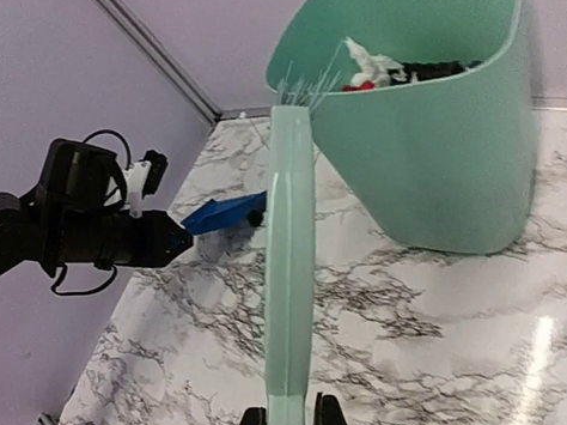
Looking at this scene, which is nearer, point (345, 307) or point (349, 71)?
point (349, 71)

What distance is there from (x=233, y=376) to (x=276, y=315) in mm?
459

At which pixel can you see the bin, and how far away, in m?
[434, 122], 0.253 m

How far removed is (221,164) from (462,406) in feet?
1.893

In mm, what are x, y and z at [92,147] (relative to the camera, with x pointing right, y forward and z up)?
(-189, 376, 64)

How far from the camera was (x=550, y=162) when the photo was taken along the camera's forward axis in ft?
1.394

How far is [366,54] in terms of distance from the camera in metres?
0.427

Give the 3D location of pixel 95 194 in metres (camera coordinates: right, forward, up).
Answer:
(-0.188, 0.382, 0.018)

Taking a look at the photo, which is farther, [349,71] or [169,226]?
[169,226]

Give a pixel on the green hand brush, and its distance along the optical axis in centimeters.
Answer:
(288,254), 7.8 centimeters

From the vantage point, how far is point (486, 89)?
0.226m

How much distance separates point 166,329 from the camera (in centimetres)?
59.8

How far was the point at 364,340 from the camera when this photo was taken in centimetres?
43.5

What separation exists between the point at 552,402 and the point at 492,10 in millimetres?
375

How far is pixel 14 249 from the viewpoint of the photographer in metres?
0.329

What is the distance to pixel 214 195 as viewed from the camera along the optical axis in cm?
71.8

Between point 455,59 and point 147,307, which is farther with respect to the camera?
point 147,307

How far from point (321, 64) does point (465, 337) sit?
0.314 meters

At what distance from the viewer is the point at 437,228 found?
0.386m
